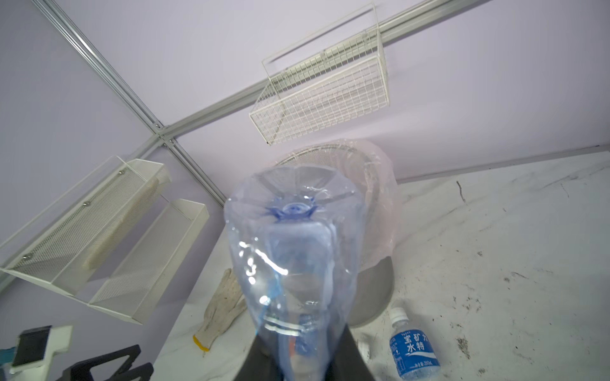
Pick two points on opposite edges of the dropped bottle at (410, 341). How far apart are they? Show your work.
True size: about 6.1 cm
Opposite edges: (390, 349), (427, 336)
Apparent size = sqrt((427 - 390)^2 + (349 - 336)^2) = 39 px
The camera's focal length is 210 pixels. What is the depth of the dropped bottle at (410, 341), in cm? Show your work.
Distance from the camera = focal length * true size / apparent size = 210 * 6.1 / 39 = 32.8 cm
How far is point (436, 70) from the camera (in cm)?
46.7
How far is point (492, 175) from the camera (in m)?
0.538
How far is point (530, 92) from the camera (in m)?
0.454
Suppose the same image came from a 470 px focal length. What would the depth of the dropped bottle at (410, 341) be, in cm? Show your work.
Distance from the camera = focal length * true size / apparent size = 470 * 6.1 / 39 = 73.5 cm
